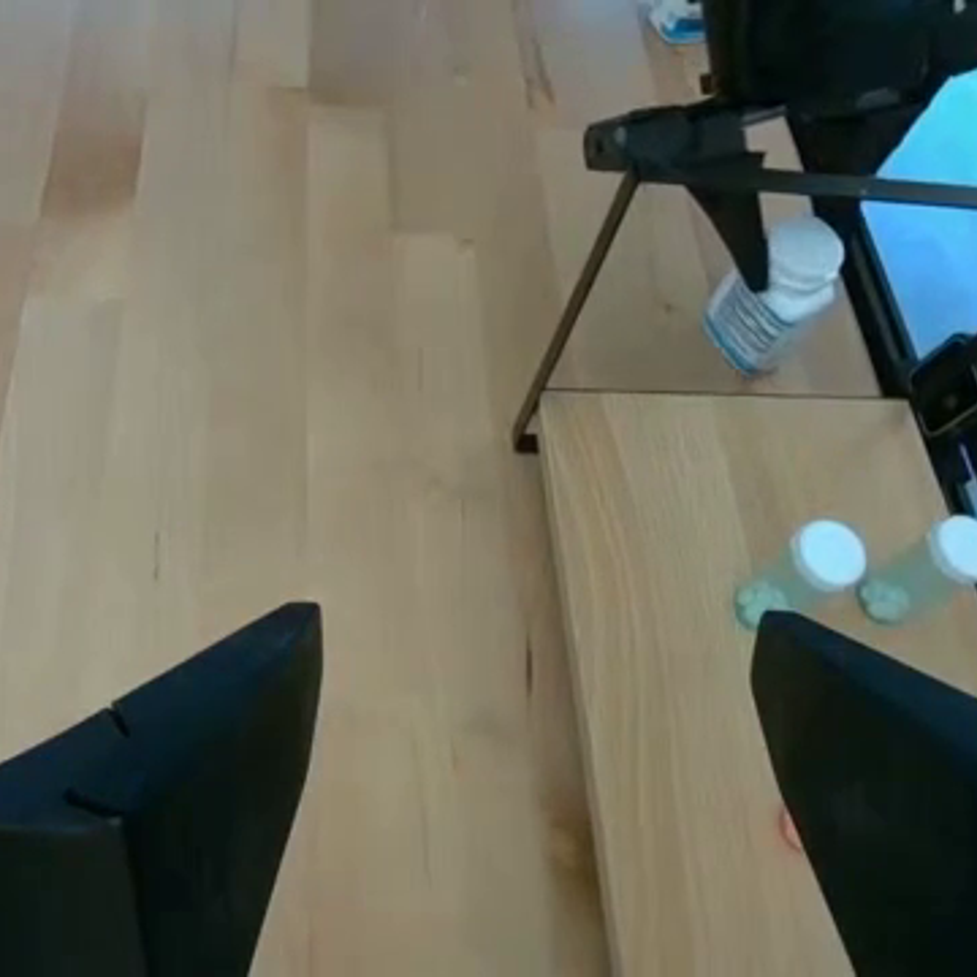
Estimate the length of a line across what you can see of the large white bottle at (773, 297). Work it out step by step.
True size: about 8.5 cm
Edge pixels: (723, 351), (835, 233)
Size in the image = sqrt((835 - 723)^2 + (351 - 233)^2) = 163 px
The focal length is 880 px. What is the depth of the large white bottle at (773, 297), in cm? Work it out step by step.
Distance from the camera = focal length * true size / size in the image = 880 * 8.5 / 163 = 45.9 cm
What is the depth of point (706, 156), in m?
0.378
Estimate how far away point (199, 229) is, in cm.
47.7
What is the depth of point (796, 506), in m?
0.407
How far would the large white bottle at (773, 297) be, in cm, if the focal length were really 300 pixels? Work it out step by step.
Distance from the camera = focal length * true size / size in the image = 300 * 8.5 / 163 = 15.6 cm
